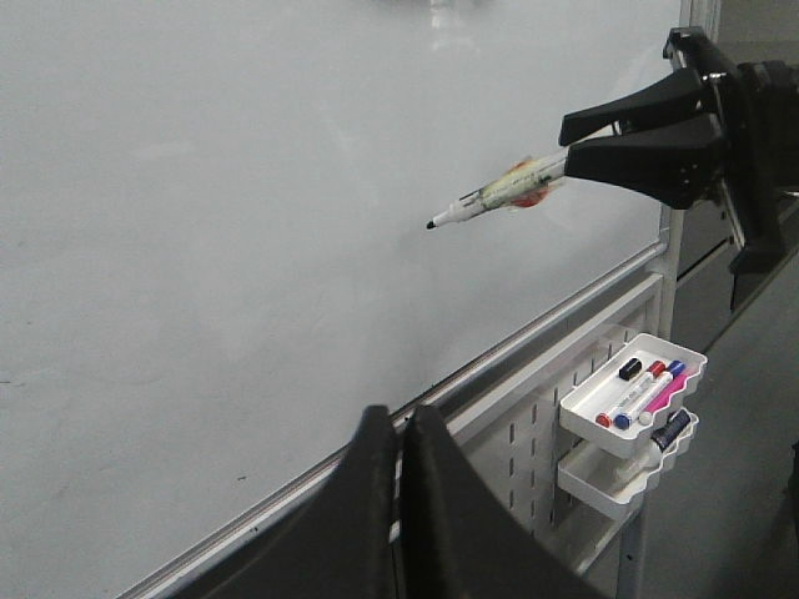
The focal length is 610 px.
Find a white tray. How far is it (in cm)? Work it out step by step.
Pixel: (603, 387)
Edges: (605, 364), (665, 421)
Size in pixels = √((665 − 605)² + (421 − 364)²) = 83 px
Actual size ≈ 9.8 cm
Distance from the camera = focal length × actual size ÷ size in pixels = 610 × 9.8 ÷ 83 = 72.0 cm
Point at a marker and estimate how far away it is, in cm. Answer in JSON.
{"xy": [626, 418], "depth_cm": 65.3}
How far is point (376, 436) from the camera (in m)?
0.097
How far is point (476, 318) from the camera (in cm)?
50.8
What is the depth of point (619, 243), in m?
0.673
